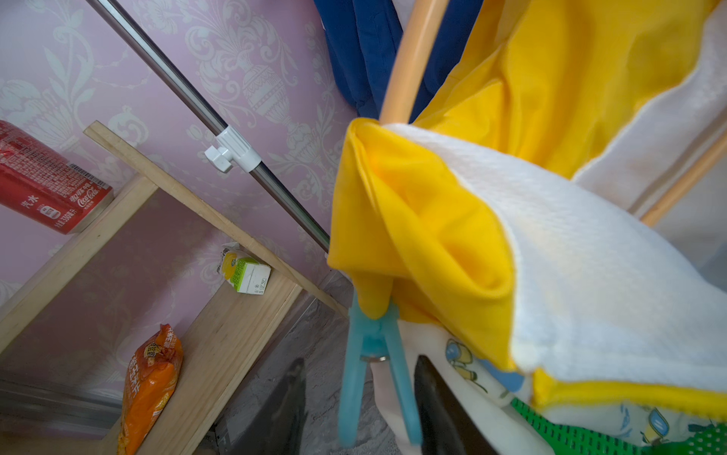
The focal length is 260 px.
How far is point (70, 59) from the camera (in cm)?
34.7
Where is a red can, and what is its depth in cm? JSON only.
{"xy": [74, 200], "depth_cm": 26.7}
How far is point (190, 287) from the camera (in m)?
0.51
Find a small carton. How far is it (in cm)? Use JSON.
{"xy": [246, 273], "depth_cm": 38.3}
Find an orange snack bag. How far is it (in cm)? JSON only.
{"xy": [155, 364], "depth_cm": 35.7}
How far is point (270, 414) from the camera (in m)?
0.07
